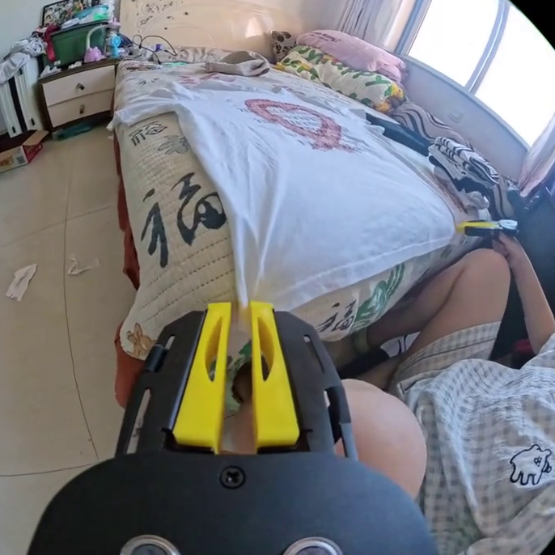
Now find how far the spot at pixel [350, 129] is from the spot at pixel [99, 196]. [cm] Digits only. 99.0
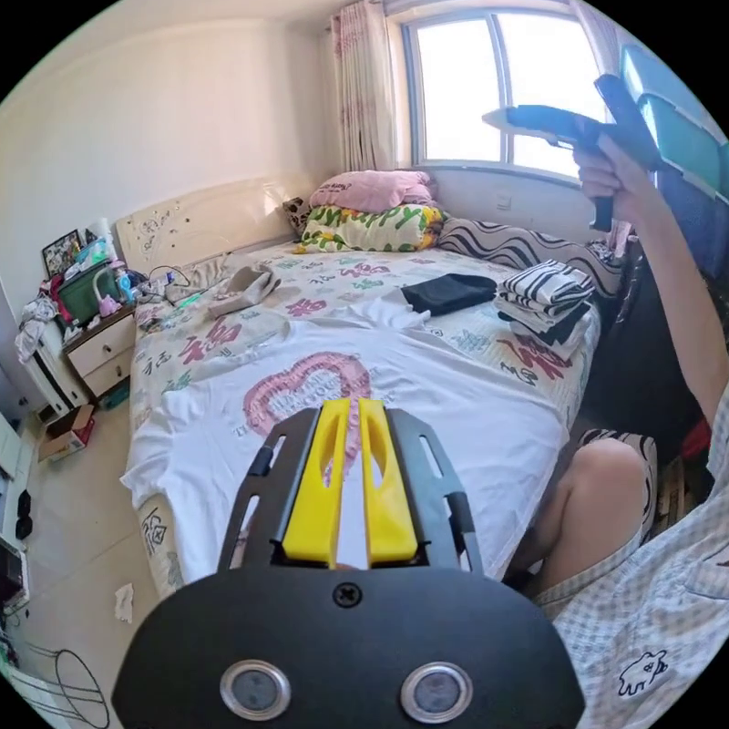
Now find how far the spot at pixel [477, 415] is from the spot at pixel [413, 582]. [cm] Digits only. 39.7
